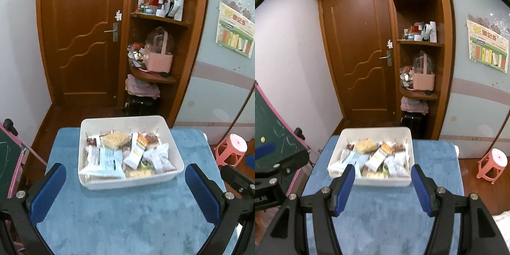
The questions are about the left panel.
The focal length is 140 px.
Can the hand, opened 20 cm, get around the yellow noodle block at x=115, y=139? Answer: yes
How far away does the pink stool at x=232, y=148 sit from the point where this was shot? Answer: around 103.9 cm
Of the two, the pink bag at x=158, y=60 and the white plastic bin at x=88, y=127, which is closest to the camera? Answer: the white plastic bin
How far is it from the blue-covered table at x=125, y=221 over to the wooden door at x=81, y=37? Answer: around 145.1 cm
